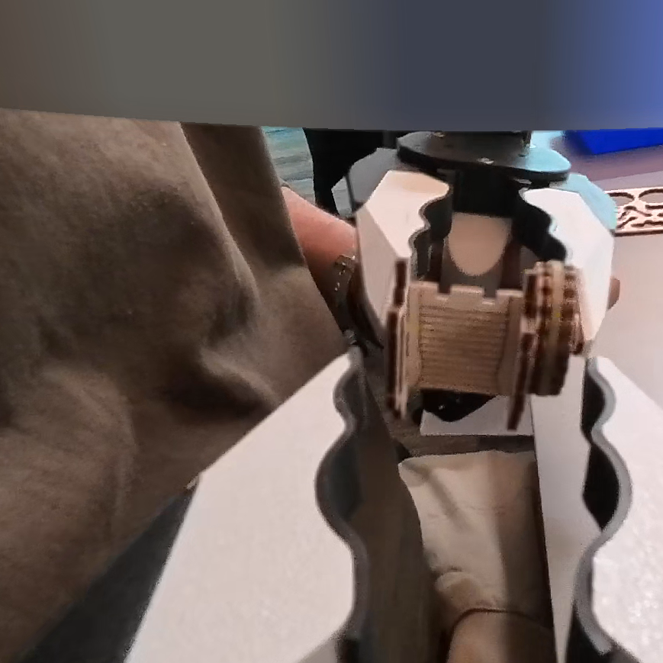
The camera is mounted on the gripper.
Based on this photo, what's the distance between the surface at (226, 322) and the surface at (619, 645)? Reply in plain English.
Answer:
Taking depth into account, the surface at (226, 322) and the surface at (619, 645) are 200 mm apart.
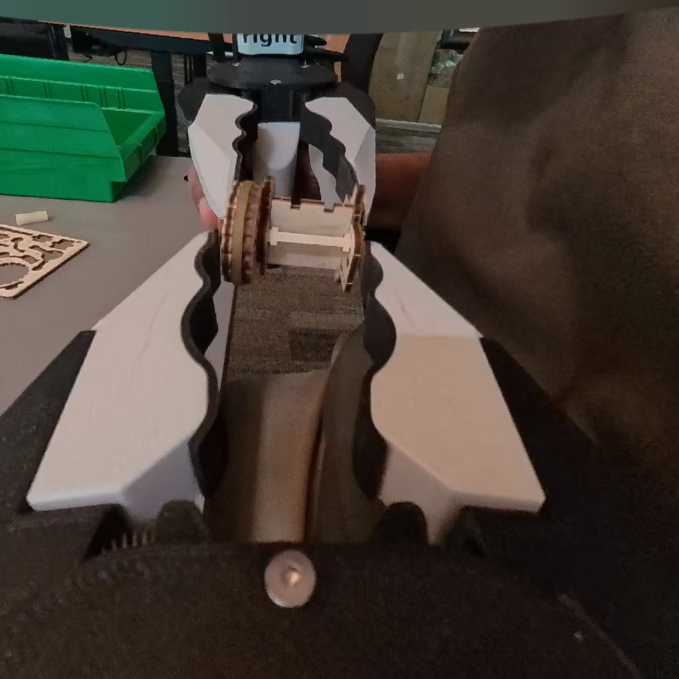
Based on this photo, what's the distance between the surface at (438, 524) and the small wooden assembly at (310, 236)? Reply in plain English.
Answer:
Taking depth into account, the surface at (438, 524) and the small wooden assembly at (310, 236) are 89 mm apart.
